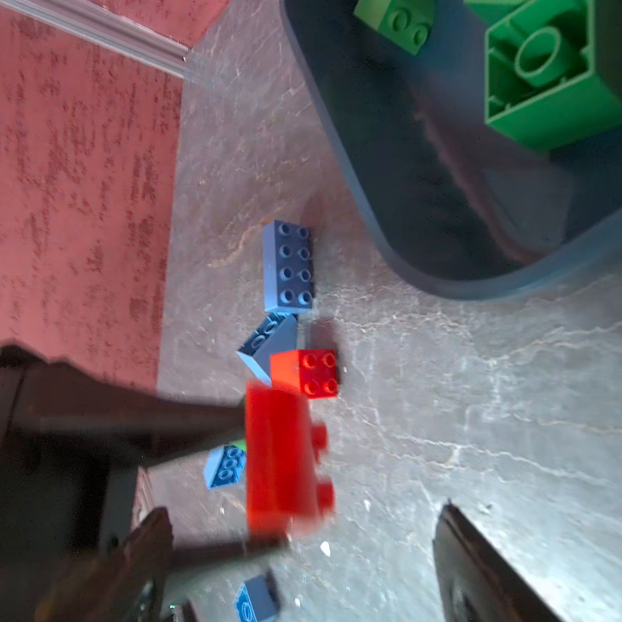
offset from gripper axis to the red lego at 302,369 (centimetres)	right: 0.6; down: 5.0
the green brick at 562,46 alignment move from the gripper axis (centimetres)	right: 8.4; up: 10.7
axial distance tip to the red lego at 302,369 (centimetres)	14.3
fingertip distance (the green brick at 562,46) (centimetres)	15.5
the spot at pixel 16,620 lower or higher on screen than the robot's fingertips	lower
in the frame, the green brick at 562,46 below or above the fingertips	above
